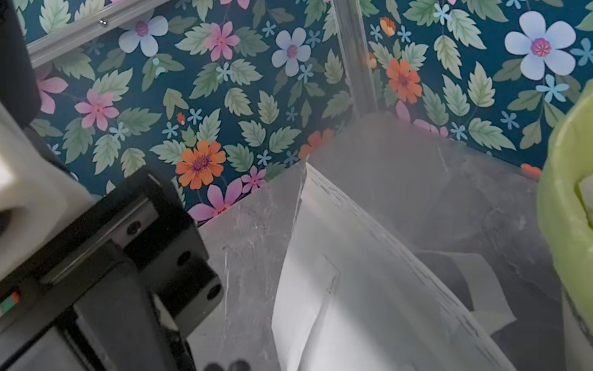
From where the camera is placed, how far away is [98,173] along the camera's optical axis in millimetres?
692

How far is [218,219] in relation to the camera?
801 millimetres

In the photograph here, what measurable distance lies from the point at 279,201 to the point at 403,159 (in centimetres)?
23.2

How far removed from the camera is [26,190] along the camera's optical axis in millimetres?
67

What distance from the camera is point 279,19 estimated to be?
0.79m

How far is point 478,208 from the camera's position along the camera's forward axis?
0.69 metres

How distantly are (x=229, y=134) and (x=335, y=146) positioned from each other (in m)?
0.22

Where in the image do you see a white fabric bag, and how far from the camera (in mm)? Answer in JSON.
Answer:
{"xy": [376, 332], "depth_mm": 333}

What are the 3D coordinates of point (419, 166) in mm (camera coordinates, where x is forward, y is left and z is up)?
(789, -204, 36)

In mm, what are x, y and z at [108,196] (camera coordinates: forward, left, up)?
(137, 65, -4)

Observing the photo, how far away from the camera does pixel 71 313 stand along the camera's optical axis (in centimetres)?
11.7

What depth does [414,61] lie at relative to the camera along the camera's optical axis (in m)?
0.81

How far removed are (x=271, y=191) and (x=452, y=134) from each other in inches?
13.42

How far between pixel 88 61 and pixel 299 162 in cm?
44.4

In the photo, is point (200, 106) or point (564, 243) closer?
point (564, 243)

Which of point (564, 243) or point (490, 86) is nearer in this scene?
point (564, 243)

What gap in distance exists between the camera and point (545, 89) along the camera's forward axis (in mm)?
645

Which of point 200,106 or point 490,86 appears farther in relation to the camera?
point 200,106
